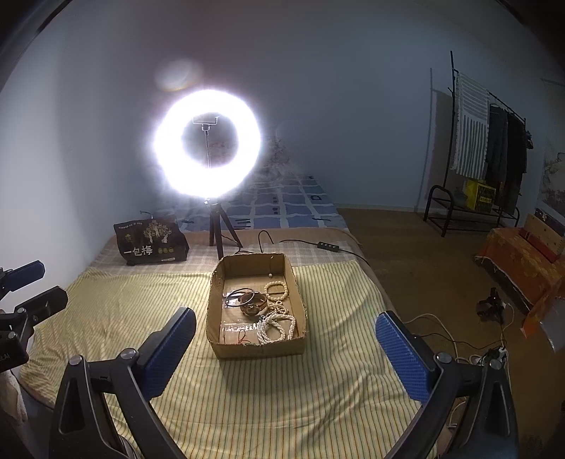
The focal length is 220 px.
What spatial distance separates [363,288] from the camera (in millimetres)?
510

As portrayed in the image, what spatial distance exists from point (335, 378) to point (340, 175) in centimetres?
176.2

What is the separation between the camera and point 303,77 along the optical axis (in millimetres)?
1358

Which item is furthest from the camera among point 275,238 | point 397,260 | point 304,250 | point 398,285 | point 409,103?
point 409,103

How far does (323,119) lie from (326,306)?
5.280 ft

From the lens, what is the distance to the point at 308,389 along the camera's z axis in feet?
0.99

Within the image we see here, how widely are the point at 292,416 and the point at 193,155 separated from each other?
61.7cm

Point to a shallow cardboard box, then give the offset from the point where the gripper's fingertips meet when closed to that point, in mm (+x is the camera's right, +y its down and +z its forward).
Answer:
(257, 349), offset (-44, 136, 200)

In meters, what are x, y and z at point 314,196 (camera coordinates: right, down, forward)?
(0.179, -0.287, 1.246)

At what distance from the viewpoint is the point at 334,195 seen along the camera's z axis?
6.242 feet

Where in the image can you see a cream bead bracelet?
(277,291)

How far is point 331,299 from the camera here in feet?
1.60

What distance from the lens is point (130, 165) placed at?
81.2 cm

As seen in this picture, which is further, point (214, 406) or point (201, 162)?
point (201, 162)

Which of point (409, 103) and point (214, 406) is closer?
point (214, 406)

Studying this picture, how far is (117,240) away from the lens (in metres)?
0.55

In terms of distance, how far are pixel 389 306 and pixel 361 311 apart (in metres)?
0.10

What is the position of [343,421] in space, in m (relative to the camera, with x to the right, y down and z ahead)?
(0.093, 0.275, 0.249)

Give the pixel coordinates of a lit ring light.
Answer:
(206, 141)

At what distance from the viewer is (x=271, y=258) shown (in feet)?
1.80
